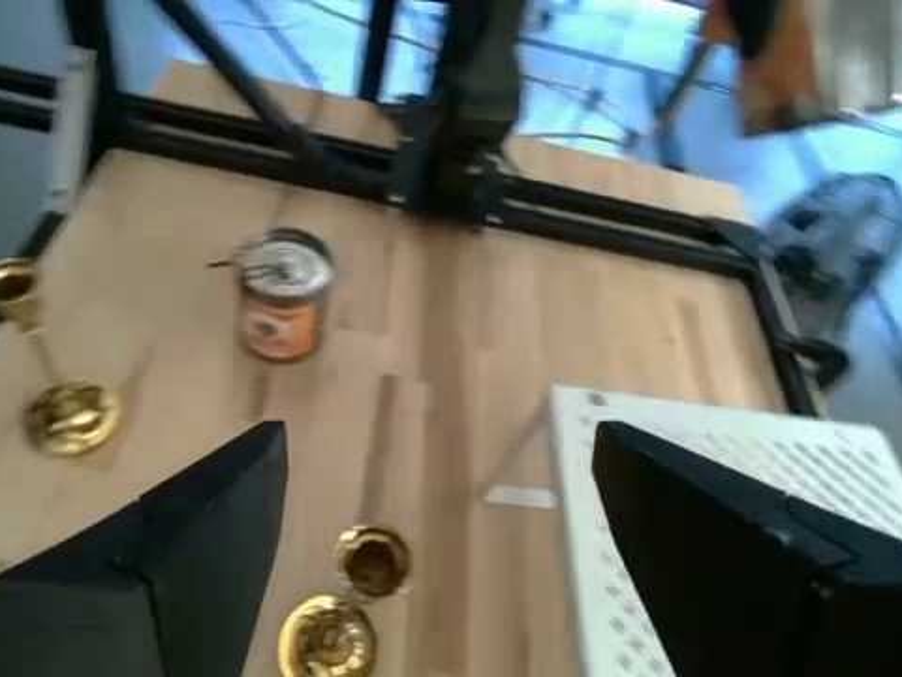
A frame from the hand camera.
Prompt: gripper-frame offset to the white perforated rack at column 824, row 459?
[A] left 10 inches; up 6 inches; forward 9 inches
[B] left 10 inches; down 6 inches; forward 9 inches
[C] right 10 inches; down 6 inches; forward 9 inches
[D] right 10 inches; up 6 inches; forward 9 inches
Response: C

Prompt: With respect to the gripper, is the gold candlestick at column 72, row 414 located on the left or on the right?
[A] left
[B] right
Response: A

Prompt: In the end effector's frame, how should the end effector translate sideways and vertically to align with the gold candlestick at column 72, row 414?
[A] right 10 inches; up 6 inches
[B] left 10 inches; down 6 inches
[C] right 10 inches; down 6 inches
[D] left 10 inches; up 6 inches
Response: B

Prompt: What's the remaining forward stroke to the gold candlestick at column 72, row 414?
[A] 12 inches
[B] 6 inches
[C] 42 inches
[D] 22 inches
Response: A

